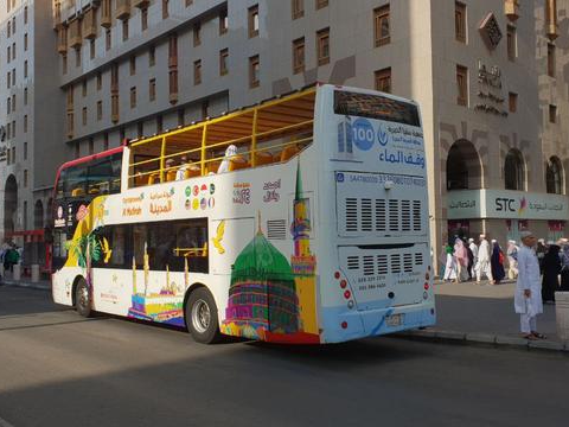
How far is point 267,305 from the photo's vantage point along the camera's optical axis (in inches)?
370

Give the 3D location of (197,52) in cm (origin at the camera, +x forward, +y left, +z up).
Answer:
(3980, 562, 1035)

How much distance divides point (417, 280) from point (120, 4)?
43170 mm

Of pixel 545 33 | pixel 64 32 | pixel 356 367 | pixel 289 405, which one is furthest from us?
pixel 64 32

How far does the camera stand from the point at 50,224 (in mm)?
16279

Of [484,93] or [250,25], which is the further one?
[250,25]

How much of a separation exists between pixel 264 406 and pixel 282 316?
2.52 metres

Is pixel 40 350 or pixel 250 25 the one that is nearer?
pixel 40 350

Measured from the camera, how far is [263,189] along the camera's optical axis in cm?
953

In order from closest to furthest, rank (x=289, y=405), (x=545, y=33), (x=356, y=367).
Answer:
(x=289, y=405) → (x=356, y=367) → (x=545, y=33)

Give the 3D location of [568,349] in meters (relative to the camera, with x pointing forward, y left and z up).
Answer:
(9.63, -4.37, -2.09)

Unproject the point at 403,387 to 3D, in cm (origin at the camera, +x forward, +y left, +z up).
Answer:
(761, -146, -213)

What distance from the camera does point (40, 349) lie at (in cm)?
1033

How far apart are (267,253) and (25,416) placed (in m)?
4.22

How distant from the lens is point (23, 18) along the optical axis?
60.1m

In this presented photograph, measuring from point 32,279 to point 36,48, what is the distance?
34.7 meters

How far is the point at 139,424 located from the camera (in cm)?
604

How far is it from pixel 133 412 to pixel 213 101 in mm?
33799

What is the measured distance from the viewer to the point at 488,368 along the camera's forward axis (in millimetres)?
8781

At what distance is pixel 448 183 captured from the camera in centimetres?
3071

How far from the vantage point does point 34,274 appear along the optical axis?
95.9 ft

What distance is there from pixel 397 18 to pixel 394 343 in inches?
768

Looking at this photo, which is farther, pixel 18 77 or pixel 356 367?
pixel 18 77
